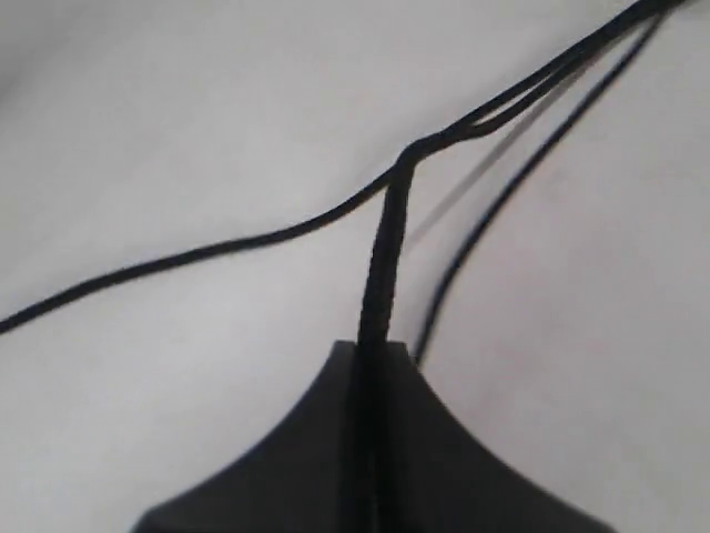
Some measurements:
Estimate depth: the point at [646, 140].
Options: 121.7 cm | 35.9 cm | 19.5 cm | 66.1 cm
35.9 cm
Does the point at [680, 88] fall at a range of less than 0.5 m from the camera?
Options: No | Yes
Yes
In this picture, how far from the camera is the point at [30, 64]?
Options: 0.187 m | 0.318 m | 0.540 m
0.318 m
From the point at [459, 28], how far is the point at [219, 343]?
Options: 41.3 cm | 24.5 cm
24.5 cm
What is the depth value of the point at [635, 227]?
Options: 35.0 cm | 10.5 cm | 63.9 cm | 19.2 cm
35.0 cm
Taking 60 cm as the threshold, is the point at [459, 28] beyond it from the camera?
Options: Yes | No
No
